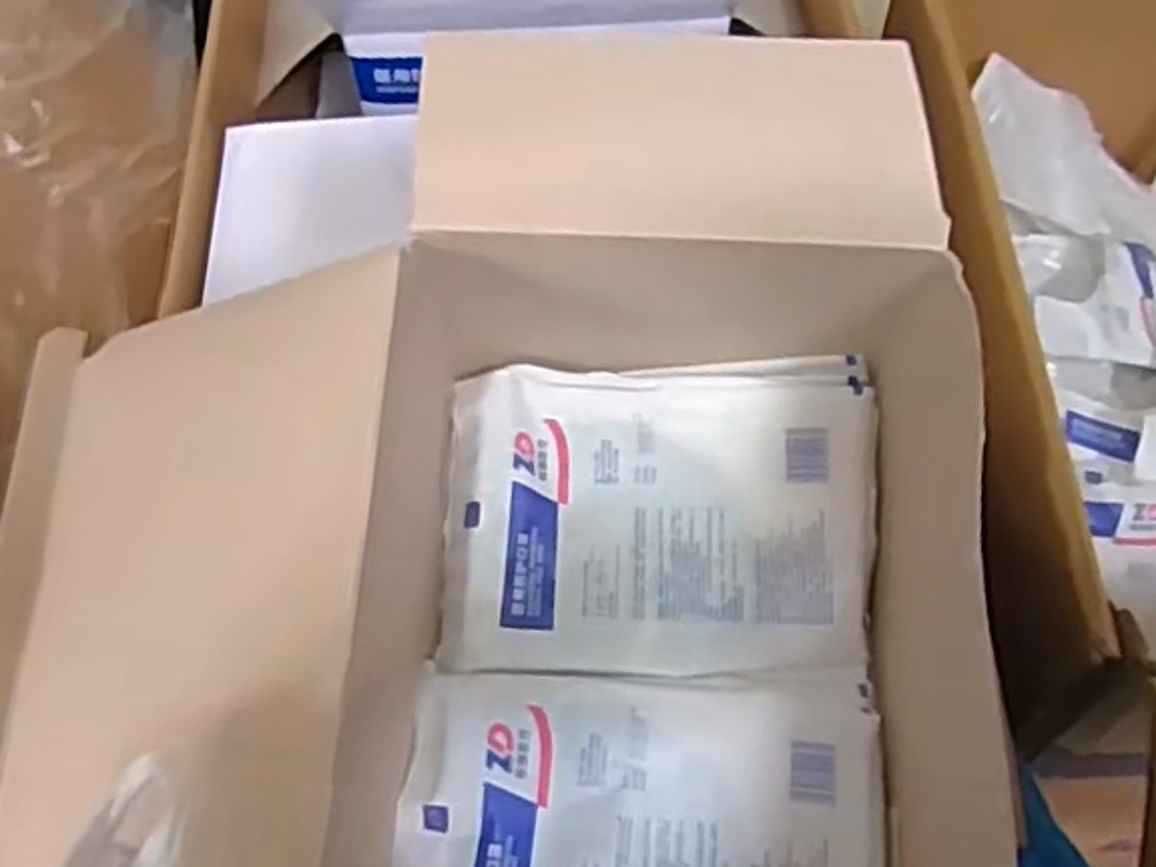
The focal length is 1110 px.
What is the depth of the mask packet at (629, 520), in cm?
48.7
